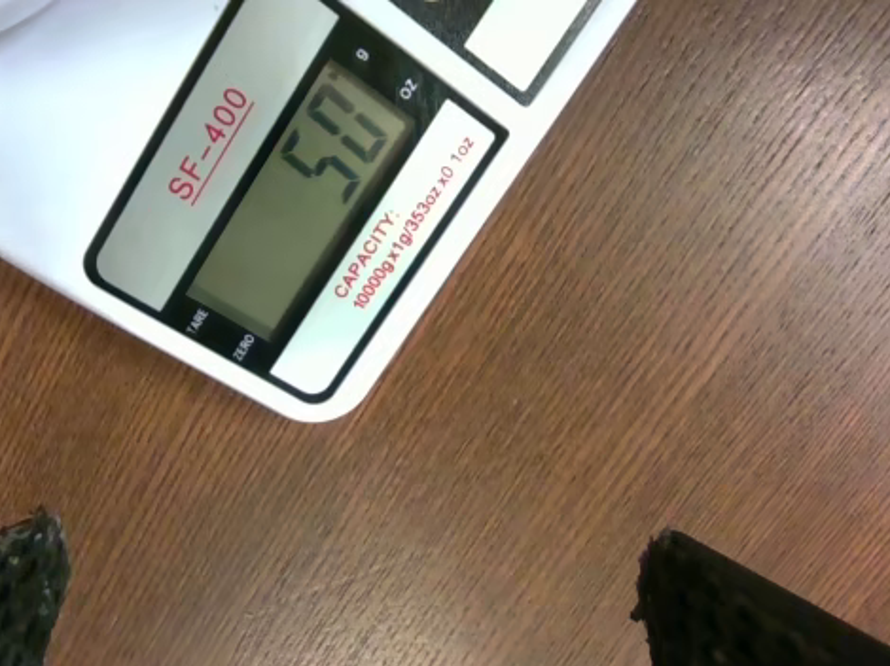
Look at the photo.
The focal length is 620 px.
Lining my fingers up with the display at (345, 135) takes a sideways move of 0.3 cm left.
From the wrist cam's viewpoint, getting the tool on the display at (345, 135) means going up.
Pointing the fingers straight at the scale at (235, 163) calls for a shift of 2.4 cm left and 5.2 cm up.
Ignoring sideways offset, the display at (345, 135) is ahead of the fingertips along the tool axis by 5.1 cm.
